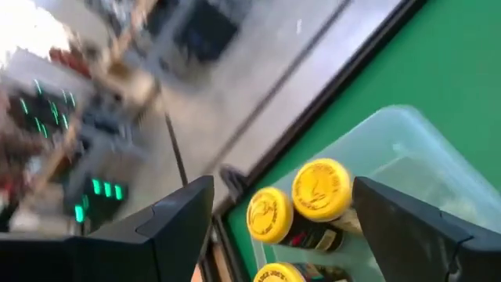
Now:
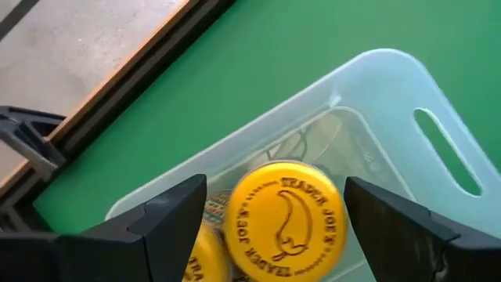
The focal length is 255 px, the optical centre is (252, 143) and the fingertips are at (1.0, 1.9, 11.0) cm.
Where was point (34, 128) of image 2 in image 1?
[235, 176]
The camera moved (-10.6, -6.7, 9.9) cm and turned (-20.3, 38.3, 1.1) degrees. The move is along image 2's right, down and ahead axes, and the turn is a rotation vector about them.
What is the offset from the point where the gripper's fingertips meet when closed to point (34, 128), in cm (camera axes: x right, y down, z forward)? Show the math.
Same point in image 1: (235, 176)
Lens distortion: small
Without the rotation = (235, 176) rotated by (20.3, -38.3, -1.1) degrees = (16, 78)
Shift in y = 78 − 128 = -50 px
Pixels from centre = 78 − 143 = -65 px
Depth = (focal length × move down − pixels from centre × move ahead) / shift = (255 × (-6.7) − (-65) × 9.9) / (-50) = (-1708.5 − (-643.5)) / (-50) = -1065 / (-50) = 21.3 cm
Right of the camera ≈ -18.5 cm
Down from the camera ≈ -1.3 cm
From the fingertips = (right, down, depth) − fingertips = (-18.5, -1.3, 21.3) − (1.0, 1.9, 11.0) = (-19.5, -3.2, 10.3) cm
Between the fingers? no
